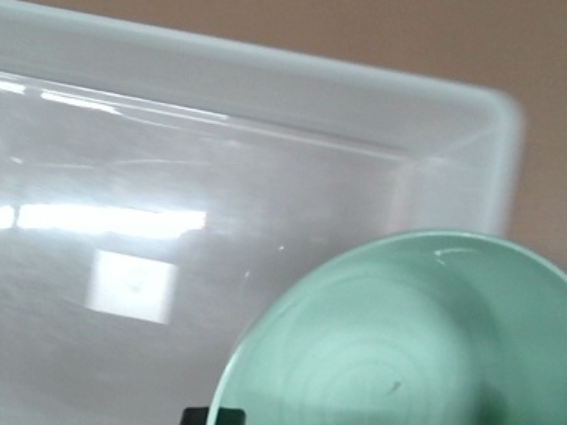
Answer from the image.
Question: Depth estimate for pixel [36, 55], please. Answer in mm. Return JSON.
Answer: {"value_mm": 308}

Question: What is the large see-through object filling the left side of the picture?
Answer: A clear plastic bin

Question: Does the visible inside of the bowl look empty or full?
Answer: Empty

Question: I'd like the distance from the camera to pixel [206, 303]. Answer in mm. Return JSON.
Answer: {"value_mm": 337}

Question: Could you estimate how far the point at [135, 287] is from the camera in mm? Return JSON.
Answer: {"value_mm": 334}

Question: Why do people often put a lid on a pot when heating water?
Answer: A lid traps heat and steam, so the water boils faster.

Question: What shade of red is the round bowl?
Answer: It's light green, not red

